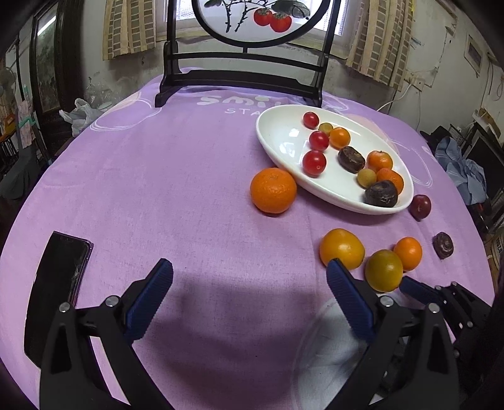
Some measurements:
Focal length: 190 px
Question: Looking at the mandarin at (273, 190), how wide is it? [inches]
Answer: Something like 1.8 in.

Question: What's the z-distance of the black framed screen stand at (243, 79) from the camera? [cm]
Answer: I'd say 36.8 cm.

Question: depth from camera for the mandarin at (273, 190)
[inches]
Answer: Looks like 6.8 in.

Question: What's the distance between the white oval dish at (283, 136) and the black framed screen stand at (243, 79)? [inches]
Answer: Roughly 8.3 in in a straight line.

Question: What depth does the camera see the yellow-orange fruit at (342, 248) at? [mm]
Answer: 142 mm from the camera.

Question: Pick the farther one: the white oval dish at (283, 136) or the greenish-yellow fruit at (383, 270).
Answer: The white oval dish is the more distant one.

